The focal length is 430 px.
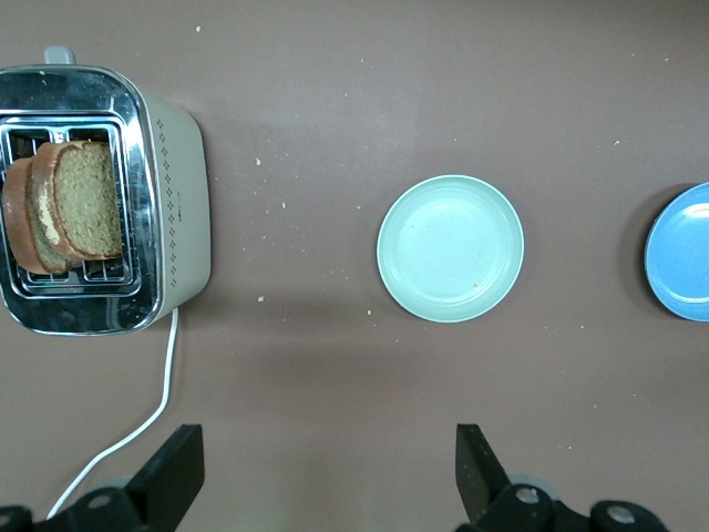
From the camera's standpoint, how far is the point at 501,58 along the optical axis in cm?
55.5

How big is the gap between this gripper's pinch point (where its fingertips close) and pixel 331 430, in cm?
49.4

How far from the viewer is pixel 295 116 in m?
0.56

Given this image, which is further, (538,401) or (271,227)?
(538,401)

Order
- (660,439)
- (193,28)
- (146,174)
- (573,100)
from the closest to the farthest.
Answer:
(146,174) → (193,28) → (573,100) → (660,439)

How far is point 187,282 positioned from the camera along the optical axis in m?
0.48

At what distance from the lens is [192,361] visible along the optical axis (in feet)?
1.97

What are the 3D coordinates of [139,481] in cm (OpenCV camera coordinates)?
(-5.9, 5.7, 11.5)

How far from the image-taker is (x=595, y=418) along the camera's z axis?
0.64m

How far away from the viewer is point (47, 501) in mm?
626

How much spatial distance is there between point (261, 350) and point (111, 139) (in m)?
0.33

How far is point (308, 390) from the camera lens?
24.23 inches

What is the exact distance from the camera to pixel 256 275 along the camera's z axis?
0.58 m

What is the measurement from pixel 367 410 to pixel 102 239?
41.1 centimetres

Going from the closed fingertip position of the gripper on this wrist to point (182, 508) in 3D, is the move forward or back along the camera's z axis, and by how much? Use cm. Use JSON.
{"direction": "back", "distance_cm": 3.3}

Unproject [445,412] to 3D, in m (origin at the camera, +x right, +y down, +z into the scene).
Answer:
(0.129, 0.209, 0.630)

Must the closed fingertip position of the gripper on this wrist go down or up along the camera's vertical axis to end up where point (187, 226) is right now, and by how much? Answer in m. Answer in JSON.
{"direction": "up", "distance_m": 0.112}

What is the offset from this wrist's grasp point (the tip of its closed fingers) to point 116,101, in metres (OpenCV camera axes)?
(-0.203, -0.212, 0.212)

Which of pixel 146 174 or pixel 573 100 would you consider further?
pixel 573 100

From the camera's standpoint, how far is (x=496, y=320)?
61.1 centimetres

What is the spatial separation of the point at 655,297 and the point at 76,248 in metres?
0.72

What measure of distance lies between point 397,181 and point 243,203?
8.15 inches

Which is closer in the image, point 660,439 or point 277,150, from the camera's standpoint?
point 277,150

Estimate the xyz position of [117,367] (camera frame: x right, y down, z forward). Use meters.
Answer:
(-0.337, 0.135, 0.598)

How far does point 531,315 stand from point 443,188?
0.22 m

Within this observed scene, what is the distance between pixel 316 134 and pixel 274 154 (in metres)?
0.06

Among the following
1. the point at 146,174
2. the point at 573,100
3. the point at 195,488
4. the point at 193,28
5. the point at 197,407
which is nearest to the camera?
the point at 195,488
